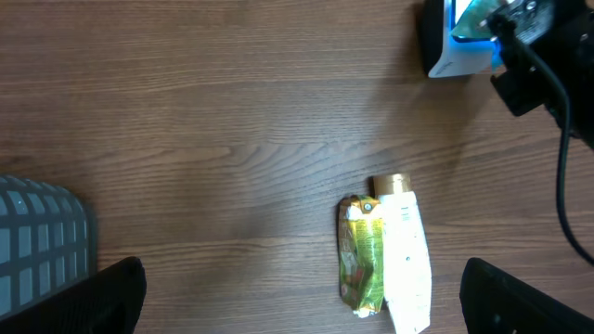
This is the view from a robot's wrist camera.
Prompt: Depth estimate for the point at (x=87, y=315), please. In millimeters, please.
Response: 70 mm

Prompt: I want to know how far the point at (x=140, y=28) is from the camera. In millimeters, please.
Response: 408 mm

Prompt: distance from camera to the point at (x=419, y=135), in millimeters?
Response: 431 mm

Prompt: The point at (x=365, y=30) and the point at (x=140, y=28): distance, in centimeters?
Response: 31.5 cm

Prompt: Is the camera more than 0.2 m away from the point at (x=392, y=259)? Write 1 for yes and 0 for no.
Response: 1

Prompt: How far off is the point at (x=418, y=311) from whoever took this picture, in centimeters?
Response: 37.7 cm

